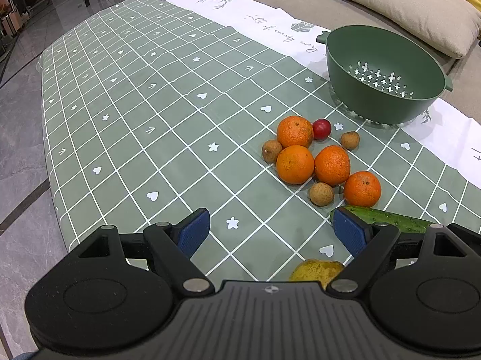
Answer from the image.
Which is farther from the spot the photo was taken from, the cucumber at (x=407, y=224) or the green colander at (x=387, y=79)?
the green colander
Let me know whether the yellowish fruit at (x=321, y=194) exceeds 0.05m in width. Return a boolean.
false
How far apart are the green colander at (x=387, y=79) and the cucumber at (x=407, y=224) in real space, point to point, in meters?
0.292m
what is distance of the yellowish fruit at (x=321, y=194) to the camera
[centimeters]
26.8cm
